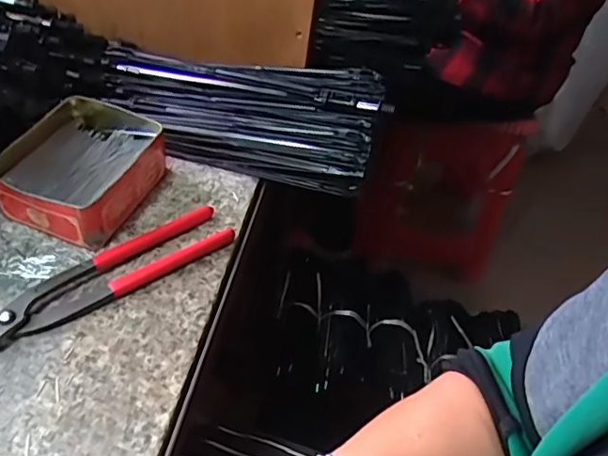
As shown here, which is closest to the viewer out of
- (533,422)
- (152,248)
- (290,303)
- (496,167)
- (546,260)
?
(533,422)

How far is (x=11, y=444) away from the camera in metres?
0.320

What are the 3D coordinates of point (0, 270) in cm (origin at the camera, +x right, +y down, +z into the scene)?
(-22.9, 3.2, 40.0)

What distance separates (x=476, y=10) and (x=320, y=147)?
417 mm

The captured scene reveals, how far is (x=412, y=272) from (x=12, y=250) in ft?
4.280

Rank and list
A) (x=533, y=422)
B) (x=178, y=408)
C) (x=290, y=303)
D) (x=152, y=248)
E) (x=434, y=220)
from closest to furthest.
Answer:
1. (x=533, y=422)
2. (x=178, y=408)
3. (x=152, y=248)
4. (x=290, y=303)
5. (x=434, y=220)

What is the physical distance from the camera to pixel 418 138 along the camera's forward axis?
3.790 feet

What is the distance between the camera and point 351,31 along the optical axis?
602mm

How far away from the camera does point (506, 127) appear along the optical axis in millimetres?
1149

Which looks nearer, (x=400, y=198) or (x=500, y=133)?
(x=500, y=133)

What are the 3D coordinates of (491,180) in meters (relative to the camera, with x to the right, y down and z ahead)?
(0.452, -0.114, 1.321)

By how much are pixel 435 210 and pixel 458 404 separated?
1.143m

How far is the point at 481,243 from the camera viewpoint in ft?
5.018

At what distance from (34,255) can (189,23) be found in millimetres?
327

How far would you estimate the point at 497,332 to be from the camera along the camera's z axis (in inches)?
48.32

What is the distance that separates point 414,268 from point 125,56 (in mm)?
1178

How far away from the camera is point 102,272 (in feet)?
1.328

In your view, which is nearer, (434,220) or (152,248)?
(152,248)

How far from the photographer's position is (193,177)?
491mm

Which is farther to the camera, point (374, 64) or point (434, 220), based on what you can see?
point (434, 220)

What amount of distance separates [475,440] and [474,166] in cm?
105.5

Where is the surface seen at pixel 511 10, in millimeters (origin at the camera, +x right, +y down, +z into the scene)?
(299, -312, 787)

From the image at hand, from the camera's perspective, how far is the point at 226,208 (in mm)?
469
